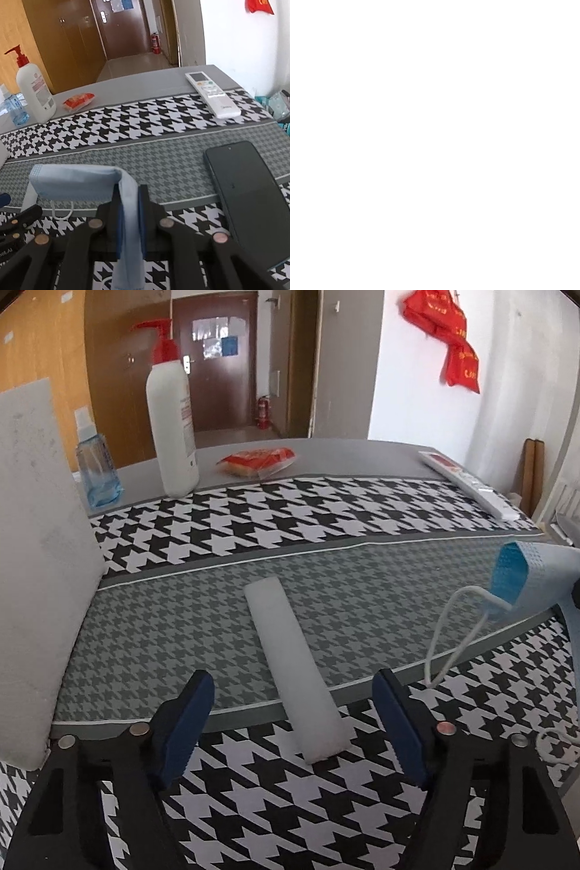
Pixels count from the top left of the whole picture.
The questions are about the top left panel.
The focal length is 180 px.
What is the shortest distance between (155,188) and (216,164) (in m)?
0.079

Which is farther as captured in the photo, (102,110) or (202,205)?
(102,110)

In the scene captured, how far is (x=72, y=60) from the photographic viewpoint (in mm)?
1739

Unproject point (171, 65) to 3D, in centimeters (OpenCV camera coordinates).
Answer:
(44.4, -128.2, 261.0)

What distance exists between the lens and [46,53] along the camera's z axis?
3.937 ft

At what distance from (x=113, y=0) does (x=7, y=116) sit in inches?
137.24

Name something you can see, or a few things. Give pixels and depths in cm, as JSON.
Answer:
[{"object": "light blue face mask", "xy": [72, 181], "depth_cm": 11.5}, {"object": "dark phone", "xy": [252, 192], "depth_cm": 16.0}, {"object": "white remote", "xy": [212, 95], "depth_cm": 29.7}]

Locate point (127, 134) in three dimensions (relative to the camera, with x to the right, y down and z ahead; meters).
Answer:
(-0.029, -0.017, 0.285)

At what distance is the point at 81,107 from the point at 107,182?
0.293 m

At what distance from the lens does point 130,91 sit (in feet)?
1.312

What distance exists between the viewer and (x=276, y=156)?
0.657 ft

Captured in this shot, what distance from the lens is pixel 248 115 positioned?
27.5cm

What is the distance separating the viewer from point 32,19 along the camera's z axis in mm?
927

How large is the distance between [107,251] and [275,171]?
227 millimetres

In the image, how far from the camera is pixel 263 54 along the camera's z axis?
106.0 cm

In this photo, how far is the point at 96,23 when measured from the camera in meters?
2.878

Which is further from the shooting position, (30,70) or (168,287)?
(30,70)

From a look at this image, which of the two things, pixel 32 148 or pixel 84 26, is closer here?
pixel 32 148
